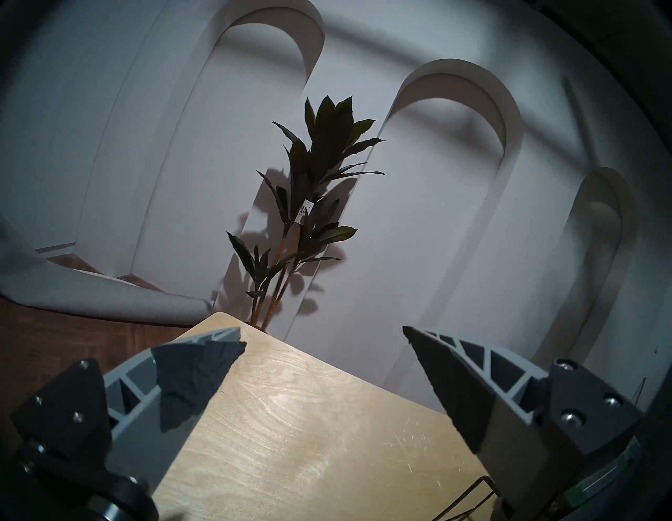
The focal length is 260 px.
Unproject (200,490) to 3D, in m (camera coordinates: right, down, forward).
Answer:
(-0.128, 0.228, 0.202)

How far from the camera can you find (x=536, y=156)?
1.323 metres

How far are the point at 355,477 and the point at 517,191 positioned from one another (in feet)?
5.403

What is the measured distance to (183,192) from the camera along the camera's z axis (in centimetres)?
164.7

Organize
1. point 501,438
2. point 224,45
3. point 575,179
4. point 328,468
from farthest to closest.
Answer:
1. point 224,45
2. point 575,179
3. point 328,468
4. point 501,438

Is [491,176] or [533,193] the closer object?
[533,193]

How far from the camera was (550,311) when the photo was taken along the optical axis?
1.637 m

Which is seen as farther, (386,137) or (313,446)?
(386,137)

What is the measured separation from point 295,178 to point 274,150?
31.9 cm

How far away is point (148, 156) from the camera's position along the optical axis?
1464 millimetres

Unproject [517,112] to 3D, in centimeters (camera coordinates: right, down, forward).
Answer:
(110.9, -87.5, 131.1)

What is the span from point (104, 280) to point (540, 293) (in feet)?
9.247

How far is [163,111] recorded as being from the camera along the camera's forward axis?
1.403 meters

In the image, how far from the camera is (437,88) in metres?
1.477

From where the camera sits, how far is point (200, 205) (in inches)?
65.08

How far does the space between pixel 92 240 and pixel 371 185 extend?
1966mm

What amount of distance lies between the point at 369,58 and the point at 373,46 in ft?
0.271

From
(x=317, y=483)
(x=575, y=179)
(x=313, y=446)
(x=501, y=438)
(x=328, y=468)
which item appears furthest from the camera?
(x=575, y=179)

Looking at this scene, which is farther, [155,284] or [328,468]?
[155,284]

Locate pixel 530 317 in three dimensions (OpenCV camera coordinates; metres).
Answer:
(1.423, 0.420, 1.652)

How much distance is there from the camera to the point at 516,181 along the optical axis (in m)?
1.356

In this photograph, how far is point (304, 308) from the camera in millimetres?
1742

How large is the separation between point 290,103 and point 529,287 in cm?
187.2
